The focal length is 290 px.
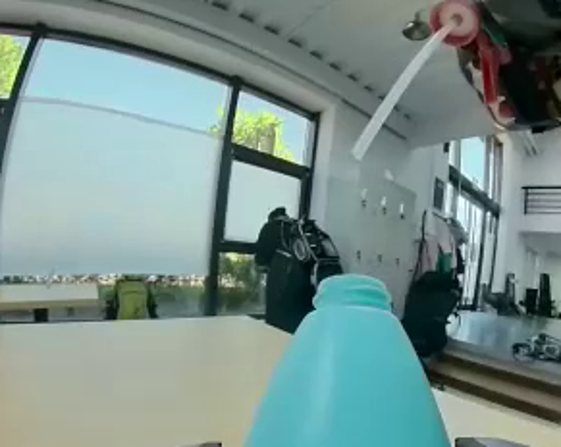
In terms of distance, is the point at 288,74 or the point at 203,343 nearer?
the point at 203,343

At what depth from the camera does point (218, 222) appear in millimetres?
2641

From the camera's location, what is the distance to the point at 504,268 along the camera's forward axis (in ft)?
17.470

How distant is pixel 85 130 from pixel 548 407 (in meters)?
4.049

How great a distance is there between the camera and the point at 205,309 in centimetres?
254.9

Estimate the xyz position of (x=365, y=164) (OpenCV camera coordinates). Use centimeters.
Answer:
(91.8, -68.0, 321.5)

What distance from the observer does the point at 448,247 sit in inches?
130.72

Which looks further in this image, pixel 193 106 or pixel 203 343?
pixel 193 106

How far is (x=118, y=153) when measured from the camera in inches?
90.06

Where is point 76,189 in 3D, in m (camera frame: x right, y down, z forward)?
(-1.538, -0.318, 2.109)

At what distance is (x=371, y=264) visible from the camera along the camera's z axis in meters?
2.564

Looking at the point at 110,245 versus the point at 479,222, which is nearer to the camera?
the point at 110,245

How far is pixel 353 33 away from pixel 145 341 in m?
2.693

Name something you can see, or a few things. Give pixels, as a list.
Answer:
- white tube [378,122]

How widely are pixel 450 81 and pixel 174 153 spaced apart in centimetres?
261.7

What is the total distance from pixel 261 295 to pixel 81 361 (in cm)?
241.9

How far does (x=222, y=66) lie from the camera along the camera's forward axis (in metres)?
2.592

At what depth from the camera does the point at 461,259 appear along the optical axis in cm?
356.2
